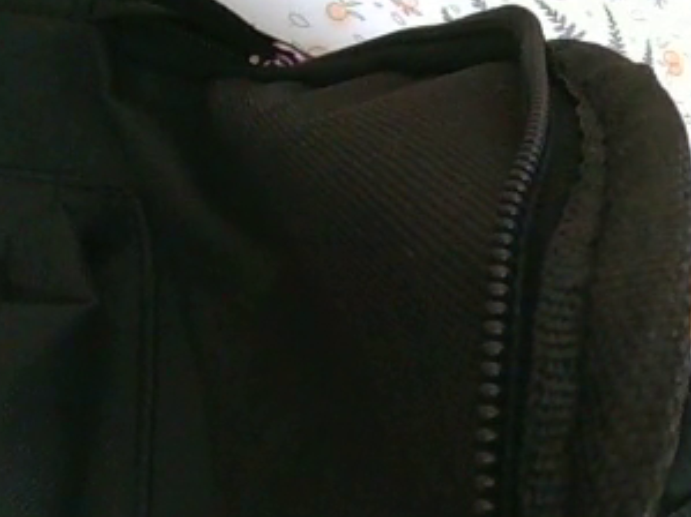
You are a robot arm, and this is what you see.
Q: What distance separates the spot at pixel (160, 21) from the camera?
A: Looks like 34.1 cm.
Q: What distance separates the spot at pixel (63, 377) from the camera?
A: Somewhere near 29.7 cm.
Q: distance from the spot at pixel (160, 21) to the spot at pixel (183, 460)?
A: Straight line: 15.5 cm.
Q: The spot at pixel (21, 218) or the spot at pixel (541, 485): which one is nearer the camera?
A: The spot at pixel (541, 485), it seems.
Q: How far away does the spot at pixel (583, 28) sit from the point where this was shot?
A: 43.0 cm or so.
